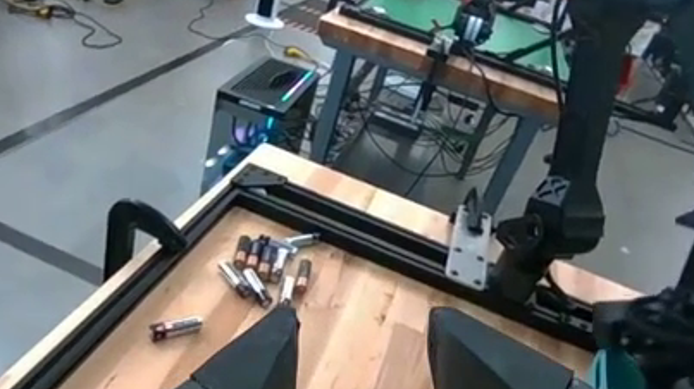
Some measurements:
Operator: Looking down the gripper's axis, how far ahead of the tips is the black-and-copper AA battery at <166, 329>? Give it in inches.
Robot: 14.4 inches
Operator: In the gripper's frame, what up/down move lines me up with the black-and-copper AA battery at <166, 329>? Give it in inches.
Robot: down by 8.1 inches
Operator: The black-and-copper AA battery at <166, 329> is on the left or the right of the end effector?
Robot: left
